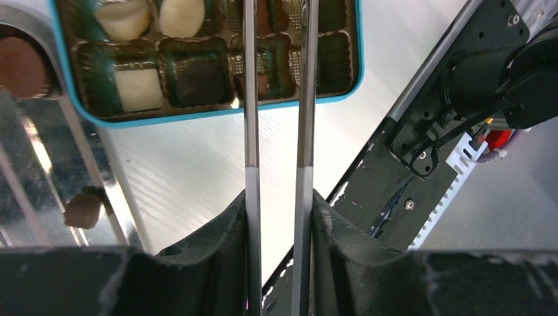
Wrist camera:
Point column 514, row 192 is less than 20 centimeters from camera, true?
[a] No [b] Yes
a
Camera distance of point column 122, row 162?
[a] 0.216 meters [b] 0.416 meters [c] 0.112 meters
a
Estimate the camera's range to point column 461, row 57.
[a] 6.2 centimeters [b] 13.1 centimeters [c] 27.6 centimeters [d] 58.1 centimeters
c
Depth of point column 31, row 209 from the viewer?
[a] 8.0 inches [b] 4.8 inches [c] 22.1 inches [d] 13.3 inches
a
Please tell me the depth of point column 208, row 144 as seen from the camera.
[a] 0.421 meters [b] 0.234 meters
b
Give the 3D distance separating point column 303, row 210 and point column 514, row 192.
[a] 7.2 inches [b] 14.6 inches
b
